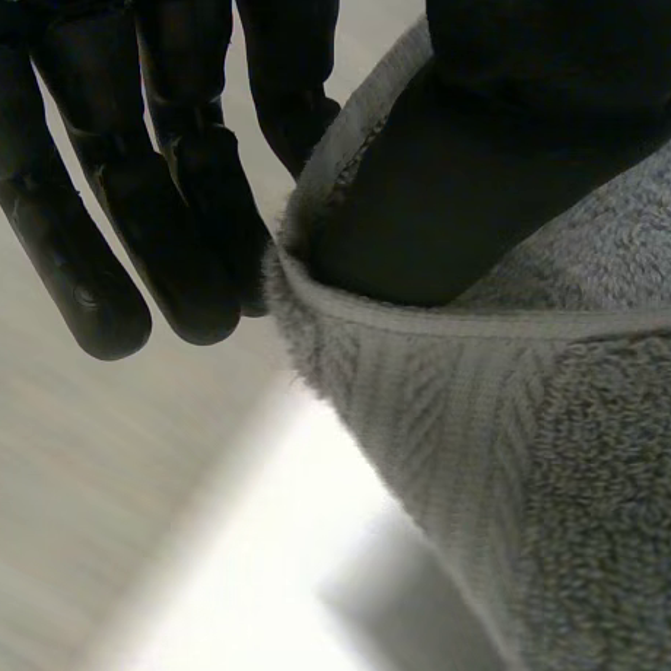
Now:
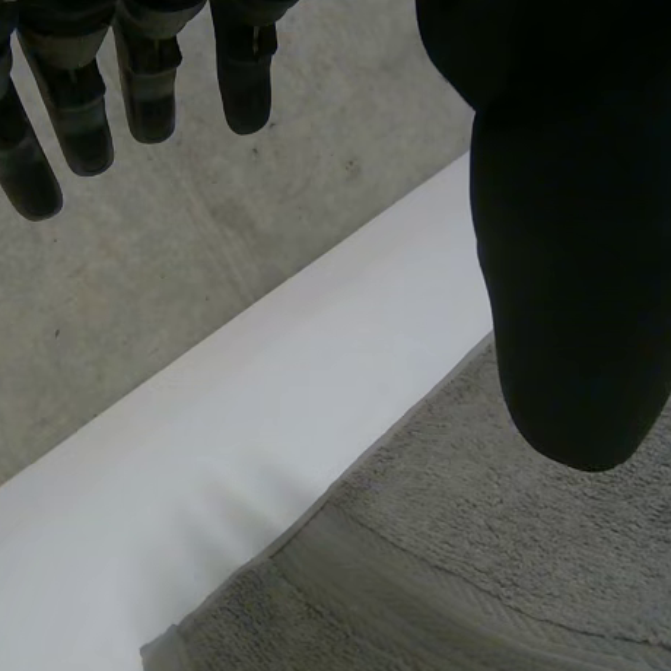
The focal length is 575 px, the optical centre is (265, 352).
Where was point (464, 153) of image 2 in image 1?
hidden
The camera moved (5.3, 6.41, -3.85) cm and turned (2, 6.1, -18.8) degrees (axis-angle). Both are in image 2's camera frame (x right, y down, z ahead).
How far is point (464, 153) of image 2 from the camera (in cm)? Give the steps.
Match in image 1: hidden, so can't triangulate
Depth by eye ~ 81.8 cm
